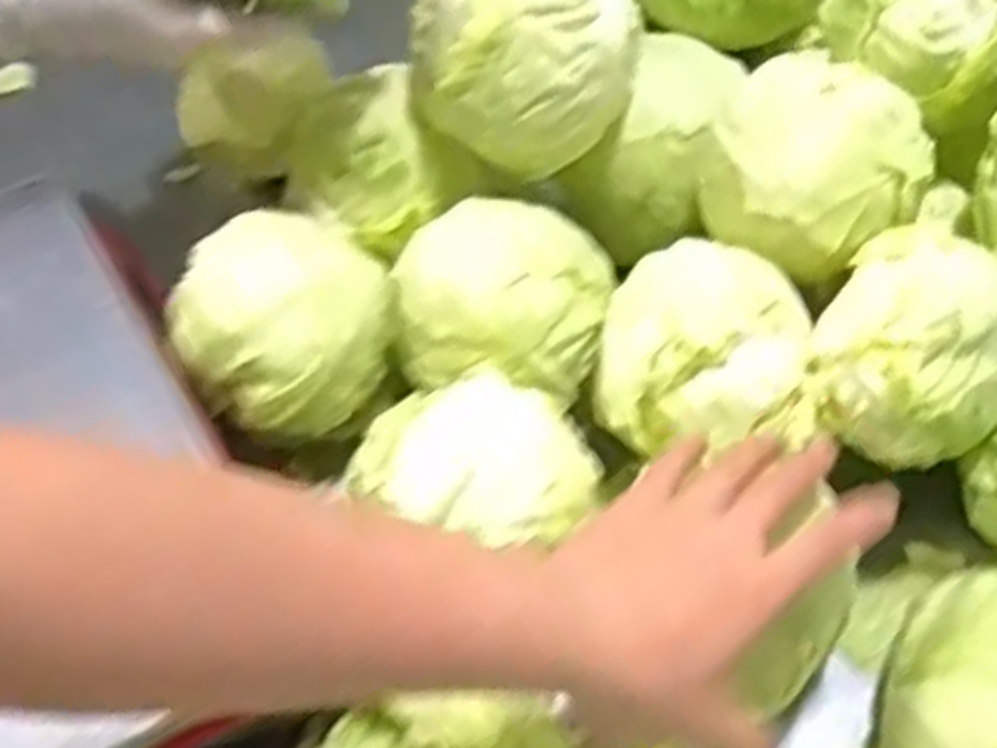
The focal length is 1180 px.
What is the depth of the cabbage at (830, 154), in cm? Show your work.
Endpoints: (869, 69), (766, 258)
Actual size ≈ 10.8 cm
Size in the image = √((869 - 766)² + (258 - 69)²) = 215 px
Distance = focal length · actual size / size in the image = 1180 · 10.8 / 215 = 59.3 cm
